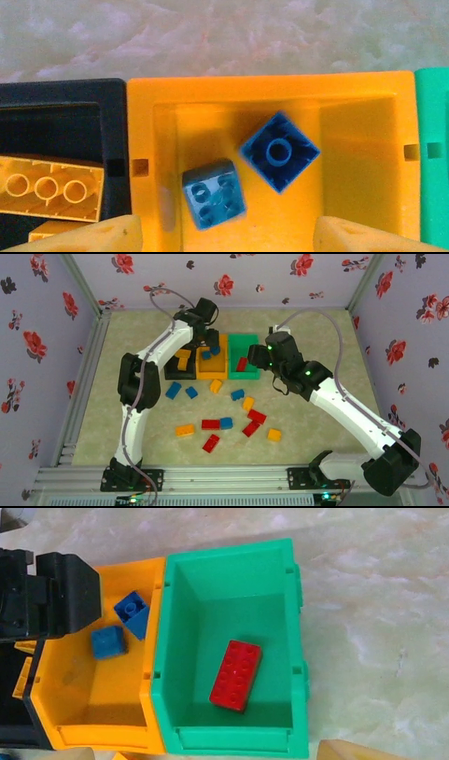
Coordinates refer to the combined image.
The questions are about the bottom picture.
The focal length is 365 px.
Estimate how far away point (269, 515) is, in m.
0.44
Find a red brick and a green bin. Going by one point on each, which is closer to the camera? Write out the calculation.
Red brick: pixel (236, 674), depth ≈ 34.0 cm
Green bin: pixel (233, 740), depth ≈ 29.9 cm
Comparison: 29.9 < 34.0
Answer: green bin
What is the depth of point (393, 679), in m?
0.32
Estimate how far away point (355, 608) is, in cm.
35.7
